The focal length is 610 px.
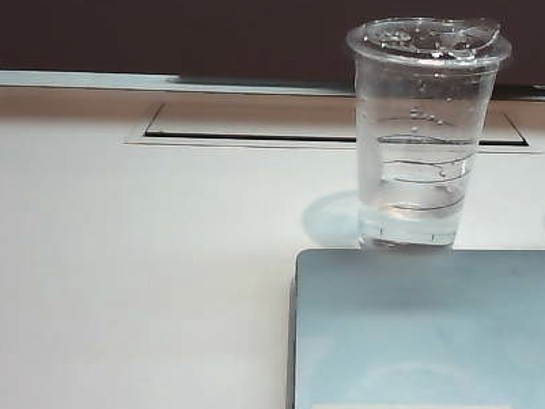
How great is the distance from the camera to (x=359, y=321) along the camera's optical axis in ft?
1.080

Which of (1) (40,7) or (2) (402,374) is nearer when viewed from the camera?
(2) (402,374)

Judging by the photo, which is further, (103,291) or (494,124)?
(494,124)

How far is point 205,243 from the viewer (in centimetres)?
43.0

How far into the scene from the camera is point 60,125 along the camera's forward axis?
2.066 feet

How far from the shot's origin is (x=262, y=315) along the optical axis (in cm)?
35.9

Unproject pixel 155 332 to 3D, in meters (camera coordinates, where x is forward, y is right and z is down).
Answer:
(0.349, -0.064, 0.071)

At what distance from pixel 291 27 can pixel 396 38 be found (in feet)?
1.090

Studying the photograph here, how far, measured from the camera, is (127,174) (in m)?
0.530

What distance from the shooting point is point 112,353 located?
0.334m

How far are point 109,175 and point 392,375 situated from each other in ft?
1.055

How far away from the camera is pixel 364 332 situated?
0.322 metres

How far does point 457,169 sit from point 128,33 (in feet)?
1.442

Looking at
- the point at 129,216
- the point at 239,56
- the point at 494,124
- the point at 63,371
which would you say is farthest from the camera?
the point at 239,56

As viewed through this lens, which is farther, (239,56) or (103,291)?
(239,56)

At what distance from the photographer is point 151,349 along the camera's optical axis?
33.6 centimetres

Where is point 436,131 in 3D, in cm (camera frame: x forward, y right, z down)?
(34.8, 9.4, -4.2)

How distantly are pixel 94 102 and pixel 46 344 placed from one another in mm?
396

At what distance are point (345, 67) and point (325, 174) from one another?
0.204 m

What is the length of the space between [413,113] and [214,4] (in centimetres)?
37.6

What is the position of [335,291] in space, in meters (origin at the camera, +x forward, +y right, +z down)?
(0.354, 0.036, 0.051)

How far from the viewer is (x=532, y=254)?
38.2 cm

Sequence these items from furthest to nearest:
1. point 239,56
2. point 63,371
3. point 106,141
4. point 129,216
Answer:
point 239,56
point 106,141
point 129,216
point 63,371
